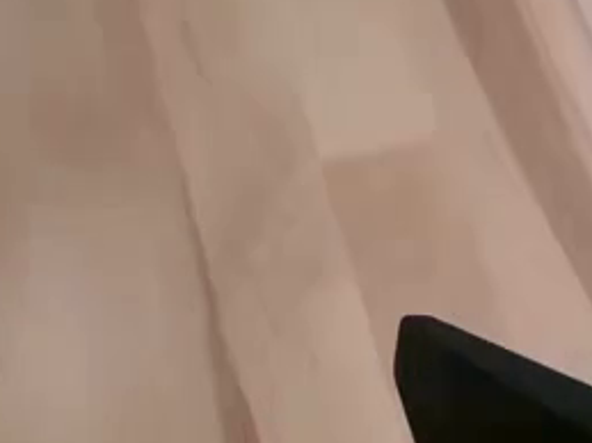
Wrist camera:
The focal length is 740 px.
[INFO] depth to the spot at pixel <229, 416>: 220 millimetres
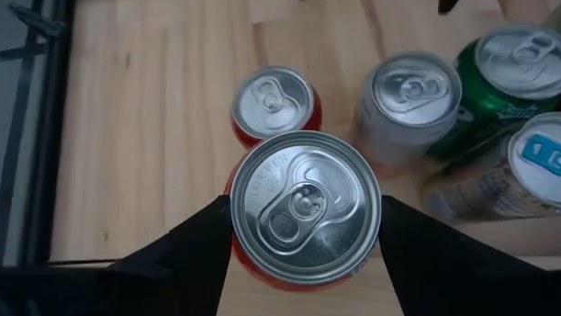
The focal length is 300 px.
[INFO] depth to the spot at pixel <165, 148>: 335 millimetres
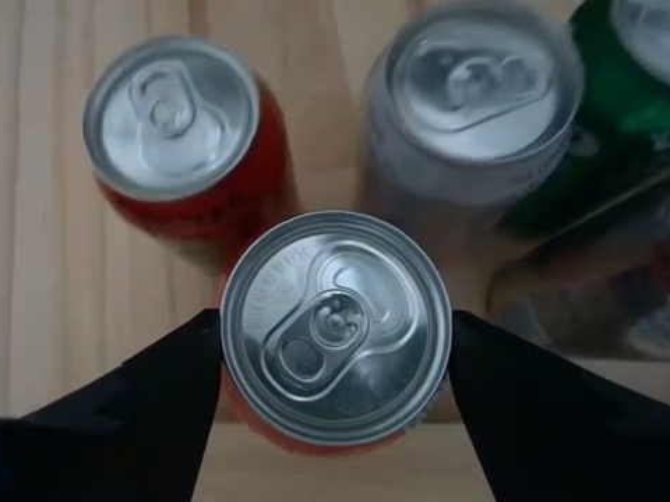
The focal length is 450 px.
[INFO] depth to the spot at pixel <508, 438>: 82 millimetres
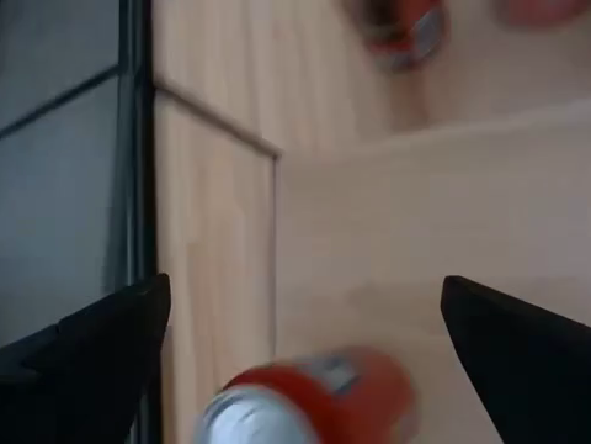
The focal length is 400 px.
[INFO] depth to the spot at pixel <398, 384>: 224 millimetres
